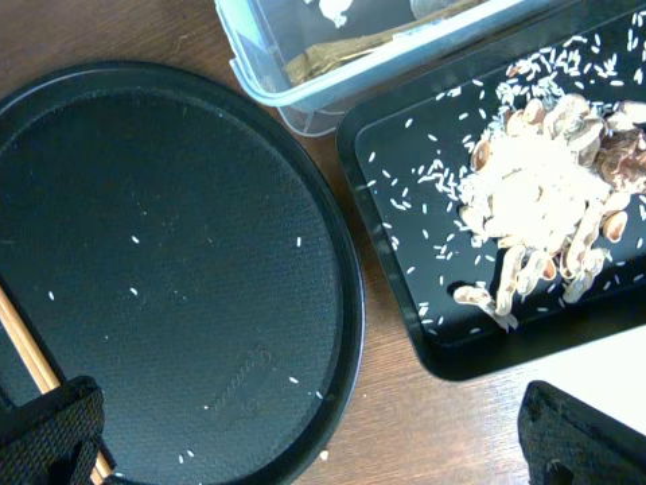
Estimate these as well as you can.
[request] How big is the sideways gap from the hand to the black rectangular tray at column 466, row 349, and which way in m? Roughly is fine.
[reply] right by 0.11
[request] Estimate depth: the black rectangular tray. [m] Roughly is fine. Number only.
[reply] 0.30
